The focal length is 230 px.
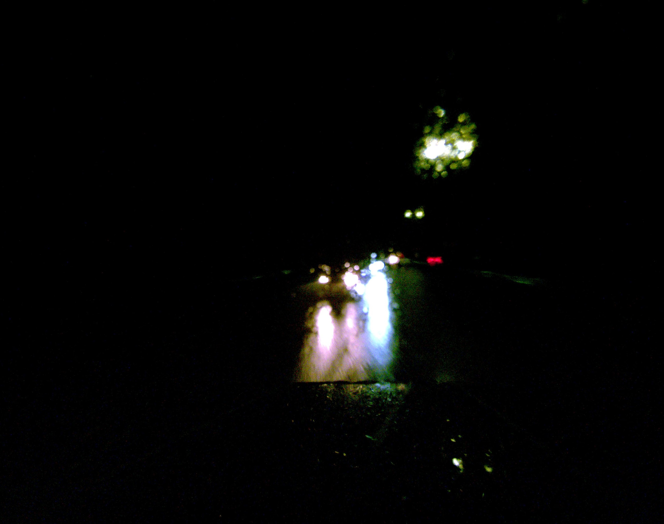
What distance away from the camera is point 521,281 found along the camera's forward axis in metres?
7.83

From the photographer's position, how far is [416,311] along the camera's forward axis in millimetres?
6981

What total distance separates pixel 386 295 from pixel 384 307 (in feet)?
8.22

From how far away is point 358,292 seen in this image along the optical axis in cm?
1010

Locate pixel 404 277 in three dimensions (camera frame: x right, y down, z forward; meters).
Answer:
(5.66, 1.01, 18.50)

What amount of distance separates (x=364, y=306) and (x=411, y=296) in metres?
2.56

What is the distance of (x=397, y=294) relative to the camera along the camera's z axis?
33.7 ft

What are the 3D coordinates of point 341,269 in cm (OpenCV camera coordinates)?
(36, 22, 996)

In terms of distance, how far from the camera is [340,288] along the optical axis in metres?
9.48

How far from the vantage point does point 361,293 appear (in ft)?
35.4

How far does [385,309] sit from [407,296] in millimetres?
2607

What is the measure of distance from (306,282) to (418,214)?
37.1m

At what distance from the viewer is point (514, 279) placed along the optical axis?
8219 millimetres

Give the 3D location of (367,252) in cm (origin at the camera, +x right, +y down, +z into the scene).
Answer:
(962, -341, 6527)

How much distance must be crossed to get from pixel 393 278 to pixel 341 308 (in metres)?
9.62

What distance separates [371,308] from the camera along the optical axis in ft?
25.0

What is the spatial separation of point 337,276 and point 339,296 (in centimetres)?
84

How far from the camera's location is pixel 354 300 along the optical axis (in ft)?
30.7
